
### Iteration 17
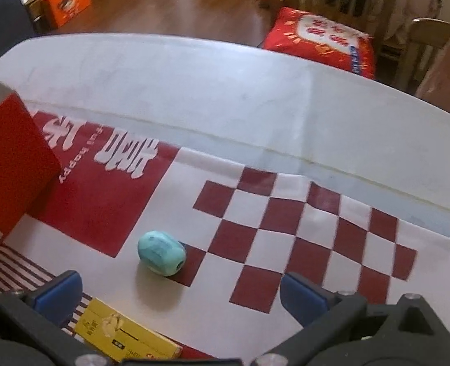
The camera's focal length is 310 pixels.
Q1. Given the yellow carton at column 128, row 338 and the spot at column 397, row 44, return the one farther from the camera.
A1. The spot at column 397, row 44

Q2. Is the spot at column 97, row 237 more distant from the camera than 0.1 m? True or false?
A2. True


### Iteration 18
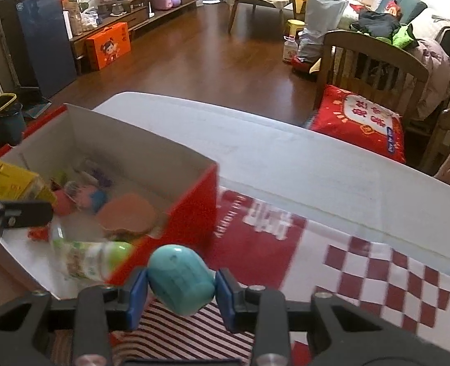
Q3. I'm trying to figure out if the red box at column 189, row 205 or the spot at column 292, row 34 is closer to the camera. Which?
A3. The red box at column 189, row 205

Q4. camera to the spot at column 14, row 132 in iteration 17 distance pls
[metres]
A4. Approx. 0.218 m

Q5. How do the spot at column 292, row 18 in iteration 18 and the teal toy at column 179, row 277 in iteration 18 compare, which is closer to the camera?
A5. The teal toy at column 179, row 277 in iteration 18

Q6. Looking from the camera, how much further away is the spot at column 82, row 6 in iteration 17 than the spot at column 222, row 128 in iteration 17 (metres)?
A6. Approx. 1.906 m

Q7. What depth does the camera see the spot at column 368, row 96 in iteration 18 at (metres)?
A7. Approx. 1.543 m

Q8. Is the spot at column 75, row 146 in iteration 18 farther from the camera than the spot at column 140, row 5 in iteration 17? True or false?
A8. False

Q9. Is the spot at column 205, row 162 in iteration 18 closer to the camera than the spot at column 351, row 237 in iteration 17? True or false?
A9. False

